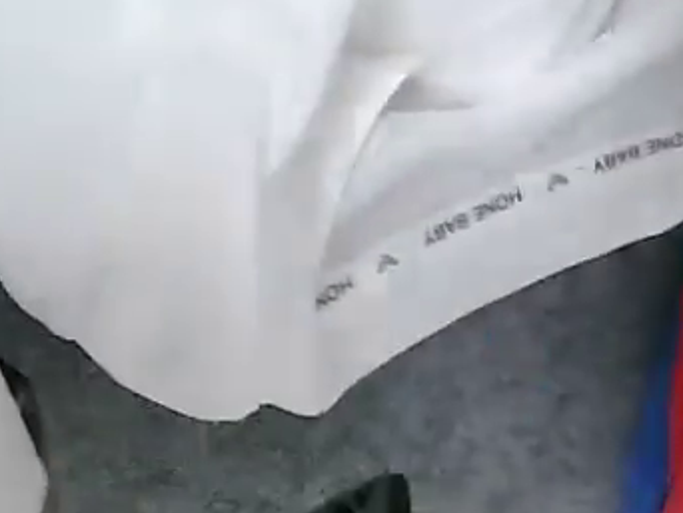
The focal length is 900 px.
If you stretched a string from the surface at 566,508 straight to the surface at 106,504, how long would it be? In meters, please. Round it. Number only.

0.13

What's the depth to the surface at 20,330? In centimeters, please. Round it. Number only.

22

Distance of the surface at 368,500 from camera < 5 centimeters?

No.

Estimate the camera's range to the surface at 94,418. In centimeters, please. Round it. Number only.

23

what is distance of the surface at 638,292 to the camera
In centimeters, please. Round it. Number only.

25

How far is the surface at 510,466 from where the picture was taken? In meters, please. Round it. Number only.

0.26

